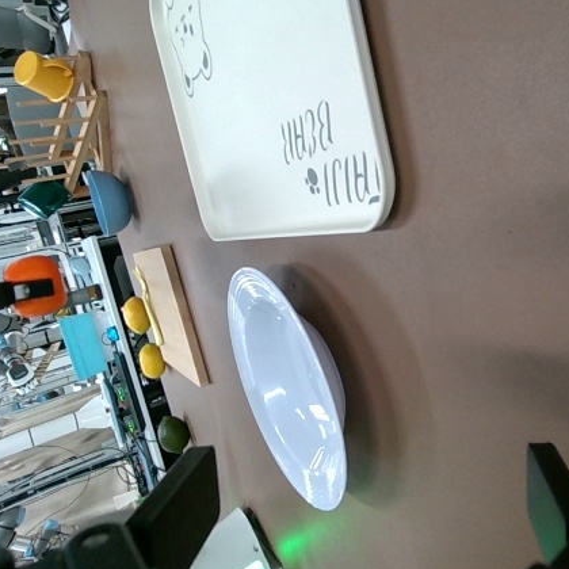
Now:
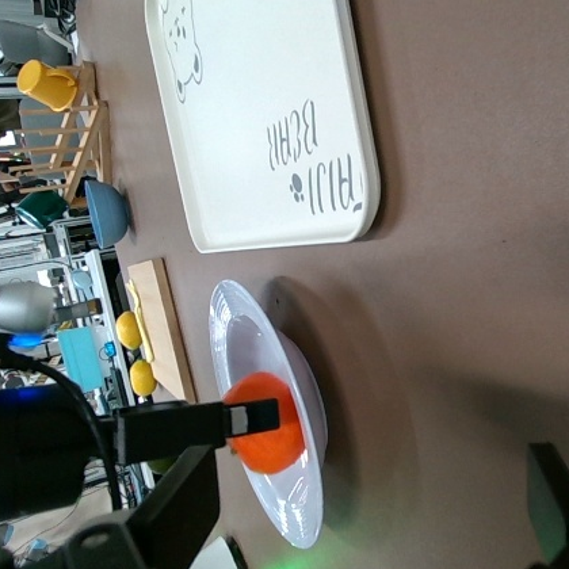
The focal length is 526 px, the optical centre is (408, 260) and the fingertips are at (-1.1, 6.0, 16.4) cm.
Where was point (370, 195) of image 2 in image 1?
[386, 190]
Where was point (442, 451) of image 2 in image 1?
[457, 418]
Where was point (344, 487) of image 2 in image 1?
[362, 453]
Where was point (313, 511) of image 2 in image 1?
[337, 476]
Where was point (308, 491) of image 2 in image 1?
[330, 458]
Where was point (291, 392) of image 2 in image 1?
[312, 369]
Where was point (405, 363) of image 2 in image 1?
[422, 340]
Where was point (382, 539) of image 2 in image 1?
[401, 500]
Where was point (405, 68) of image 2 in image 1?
[417, 74]
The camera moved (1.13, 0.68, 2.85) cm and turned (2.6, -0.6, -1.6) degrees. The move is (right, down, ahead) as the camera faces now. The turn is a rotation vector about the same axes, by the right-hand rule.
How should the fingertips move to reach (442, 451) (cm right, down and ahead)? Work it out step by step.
Match in image 1: (457, 418)
Lens distortion: small
With the camera's turn undone = (457, 418) rotated by (-2.6, 0.6, 1.6) degrees = (458, 446)
Shift in x = 458 − 442 = 16 px
Pixels from centre = 458 − 408 = 50 px
Depth = (focal length × move right − pixels from centre × move ahead) / shift = (526 × 1.13 − 50 × 2.85) / 16 = (594.38 − 142.5) / 16 = 451.88 / 16 = 28.2 cm
Right of the camera = (x − centre x) × depth / focal length = (442 − 408) × 28.2 / 526 = 1.8 cm
Down from the camera = (y − centre y) × depth / focal length = (451 − 260) × 28.2 / 526 = 10.2 cm
From the fingertips = (right, down, depth) − fingertips = (1.8, 10.2, 28.2) − (-1.1, 6.0, 16.4) = (2.9, 4.2, 11.8) cm
Between the fingers? no
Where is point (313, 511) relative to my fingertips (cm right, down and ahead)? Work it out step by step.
Match in image 1: (337, 476)
Lens distortion: small
With the camera's turn undone = (337, 476) rotated by (-2.6, 0.6, 1.6) degrees = (335, 502)
Shift in x = 335 − 313 = 22 px
Pixels from centre = 335 − 408 = -73 px
Depth = (focal length × move right − pixels from centre × move ahead) / shift = (526 × 1.13 − (-73) × 2.85) / 22 = (594.38 − (-208.05)) / 22 = 802.43 / 22 = 36.5 cm
Right of the camera = (x − centre x) × depth / focal length = (313 − 408) × 36.5 / 526 = -6.6 cm
Down from the camera = (y − centre y) × depth / focal length = (511 − 260) × 36.5 / 526 = 17.4 cm
From the fingertips = (right, down, depth) − fingertips = (-6.6, 17.4, 36.5) − (-1.1, 6.0, 16.4) = (-5.5, 11.4, 20.1) cm
Between the fingers? no
